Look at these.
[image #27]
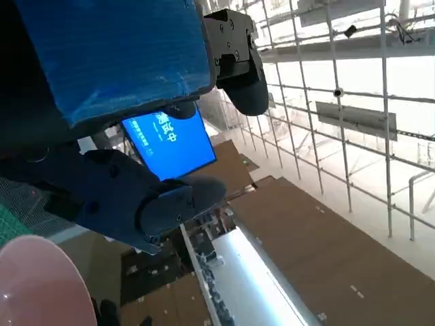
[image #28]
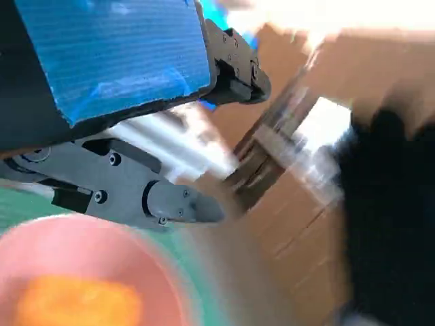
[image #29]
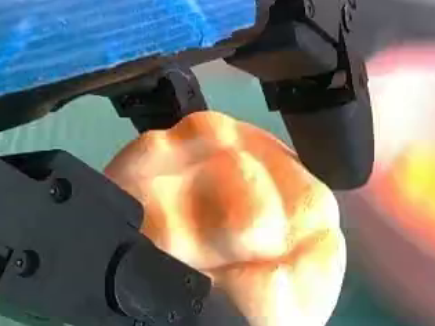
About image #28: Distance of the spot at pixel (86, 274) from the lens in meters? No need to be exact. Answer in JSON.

{"result_m": 0.3}

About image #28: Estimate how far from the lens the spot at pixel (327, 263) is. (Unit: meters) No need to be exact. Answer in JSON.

{"result_m": 1.9}

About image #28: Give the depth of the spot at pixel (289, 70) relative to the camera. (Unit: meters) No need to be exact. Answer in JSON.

{"result_m": 2.9}

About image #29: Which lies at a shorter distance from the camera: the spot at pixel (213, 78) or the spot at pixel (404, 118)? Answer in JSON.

{"result": "spot at pixel (404, 118)"}

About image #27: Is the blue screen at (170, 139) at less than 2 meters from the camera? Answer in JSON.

{"result": true}

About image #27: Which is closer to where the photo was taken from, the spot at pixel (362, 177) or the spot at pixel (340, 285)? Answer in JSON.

{"result": "spot at pixel (340, 285)"}

